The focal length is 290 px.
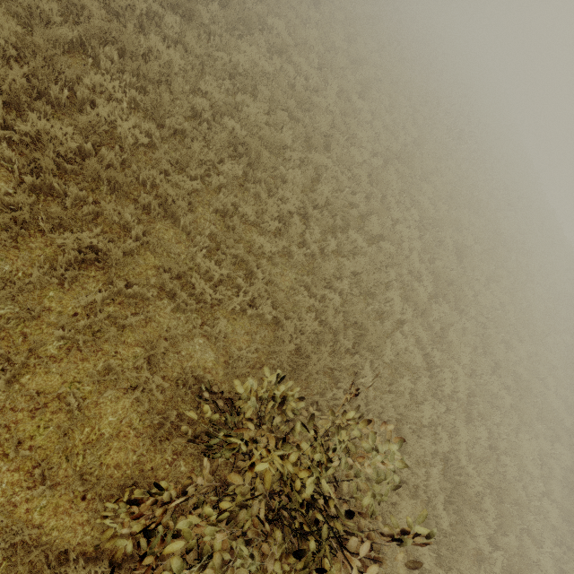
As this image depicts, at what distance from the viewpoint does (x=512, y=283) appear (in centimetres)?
1427

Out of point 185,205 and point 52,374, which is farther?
point 185,205

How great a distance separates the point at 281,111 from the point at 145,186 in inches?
204

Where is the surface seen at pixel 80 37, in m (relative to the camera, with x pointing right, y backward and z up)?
(-4.13, -5.73, 4.99)

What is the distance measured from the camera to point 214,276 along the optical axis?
497 cm

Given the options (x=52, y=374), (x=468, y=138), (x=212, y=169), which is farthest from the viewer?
(x=468, y=138)

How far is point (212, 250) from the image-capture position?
18.8ft

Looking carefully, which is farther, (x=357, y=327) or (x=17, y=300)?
(x=357, y=327)

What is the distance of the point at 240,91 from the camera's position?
7.93 meters

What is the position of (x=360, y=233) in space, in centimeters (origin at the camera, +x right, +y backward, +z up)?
(216, -848, 158)

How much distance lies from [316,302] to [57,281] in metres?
4.26

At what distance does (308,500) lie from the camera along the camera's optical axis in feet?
8.18

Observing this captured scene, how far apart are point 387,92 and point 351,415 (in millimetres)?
16342

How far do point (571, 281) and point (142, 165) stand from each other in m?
29.6

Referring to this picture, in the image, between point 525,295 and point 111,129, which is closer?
point 111,129

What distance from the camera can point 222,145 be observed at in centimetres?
668

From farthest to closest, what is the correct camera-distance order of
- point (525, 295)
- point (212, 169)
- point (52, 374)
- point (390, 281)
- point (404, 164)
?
point (525, 295) → point (404, 164) → point (390, 281) → point (212, 169) → point (52, 374)

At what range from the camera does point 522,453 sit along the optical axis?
8.16m

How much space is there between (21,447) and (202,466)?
6.89ft

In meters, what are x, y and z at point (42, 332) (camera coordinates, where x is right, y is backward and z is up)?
(-3.21, -3.77, -0.60)

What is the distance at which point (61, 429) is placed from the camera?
3246mm

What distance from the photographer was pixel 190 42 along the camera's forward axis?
273 inches

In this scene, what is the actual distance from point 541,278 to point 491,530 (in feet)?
51.0
